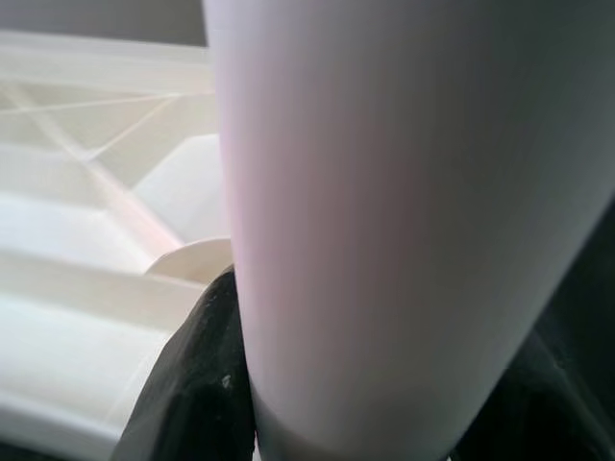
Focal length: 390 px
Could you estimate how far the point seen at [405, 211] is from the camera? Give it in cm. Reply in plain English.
4.5 centimetres.
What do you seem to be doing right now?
Gripping or handling a white cup-like object
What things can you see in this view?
White tapered cup-like object, black gripper fingers, cream-coloured molded item
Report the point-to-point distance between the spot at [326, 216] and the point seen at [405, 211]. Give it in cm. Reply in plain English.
About 0.9 centimetres, straight-line.
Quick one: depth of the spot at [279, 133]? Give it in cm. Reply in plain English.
4.6 centimetres from the camera.
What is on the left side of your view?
It is a blurry white or cream item with ridges and recessed sections, perhaps a tray.
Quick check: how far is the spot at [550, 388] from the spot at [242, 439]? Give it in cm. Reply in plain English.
About 4.7 centimetres.
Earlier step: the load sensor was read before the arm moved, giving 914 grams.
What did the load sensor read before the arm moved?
The load sensor read 914 grams.
